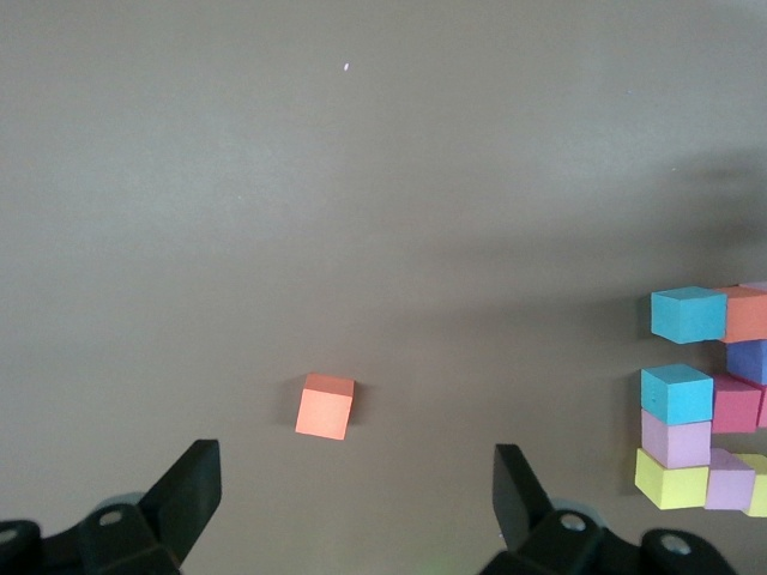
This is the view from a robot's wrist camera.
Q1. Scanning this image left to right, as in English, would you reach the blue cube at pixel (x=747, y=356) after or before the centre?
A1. After.

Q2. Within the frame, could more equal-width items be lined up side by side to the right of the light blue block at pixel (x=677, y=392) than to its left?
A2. No.

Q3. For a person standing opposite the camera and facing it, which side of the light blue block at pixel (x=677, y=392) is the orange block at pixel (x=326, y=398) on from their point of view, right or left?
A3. Right.

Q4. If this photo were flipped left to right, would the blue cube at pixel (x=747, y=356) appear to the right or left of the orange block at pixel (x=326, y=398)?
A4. Left.

